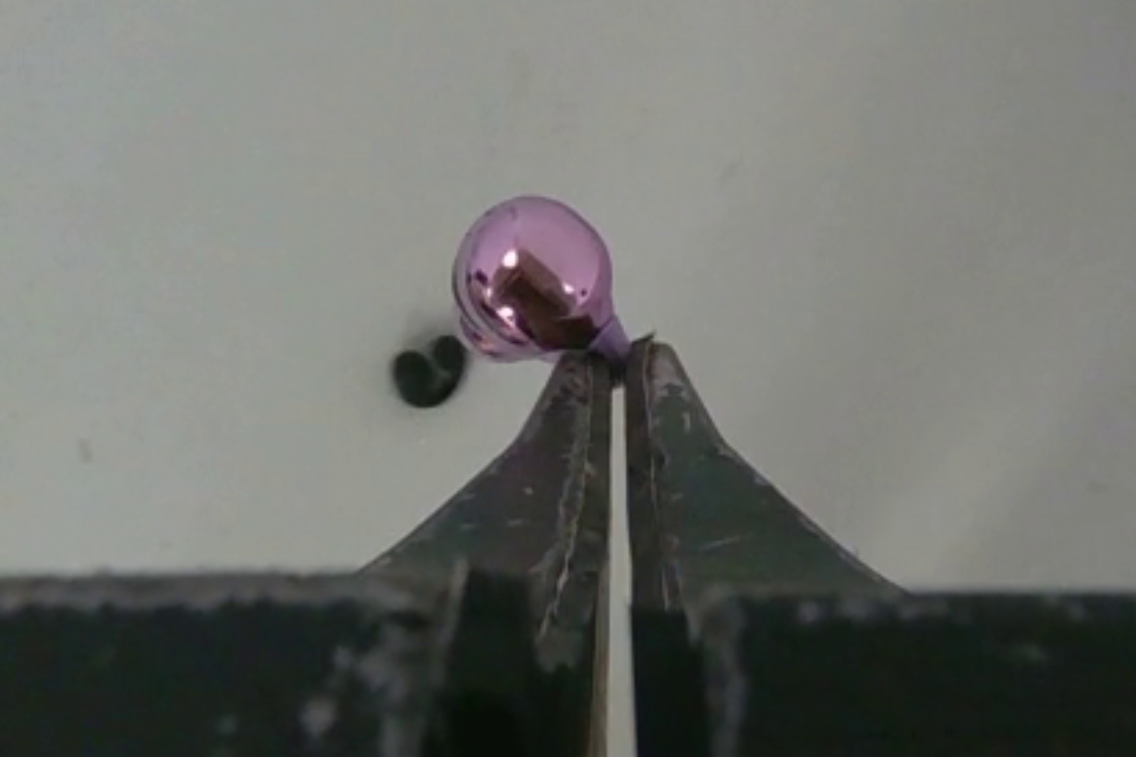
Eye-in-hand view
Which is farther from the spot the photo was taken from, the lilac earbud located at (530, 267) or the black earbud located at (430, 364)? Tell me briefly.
The black earbud, it's more distant.

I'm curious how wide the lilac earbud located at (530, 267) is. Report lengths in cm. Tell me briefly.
roughly 1.9cm

